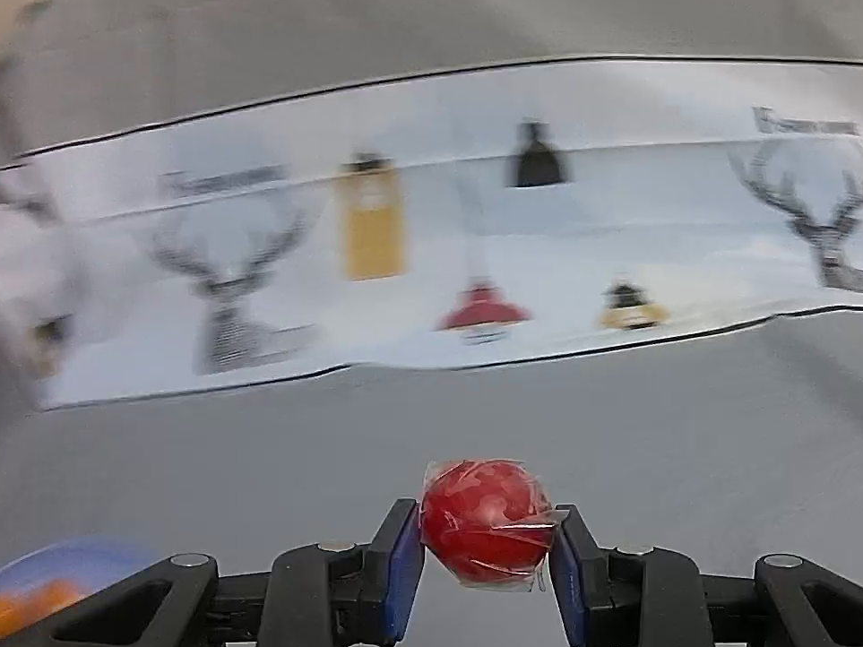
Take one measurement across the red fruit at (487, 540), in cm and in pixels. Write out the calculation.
Physical size ≈ 2.7 cm
Endpoints: (487, 460), (487, 587)
Size in the image = 587 - 460 = 127 px
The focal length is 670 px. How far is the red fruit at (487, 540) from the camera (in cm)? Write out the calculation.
Distance from the camera = focal length × physical size / size in the image = 670 × 2.7 / 127 = 14.2 cm
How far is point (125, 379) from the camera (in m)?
0.598
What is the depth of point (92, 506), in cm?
45.0
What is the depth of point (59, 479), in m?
0.476
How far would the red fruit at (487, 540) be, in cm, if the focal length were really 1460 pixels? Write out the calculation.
Distance from the camera = focal length × physical size / size in the image = 1460 × 2.7 / 127 = 31.0 cm
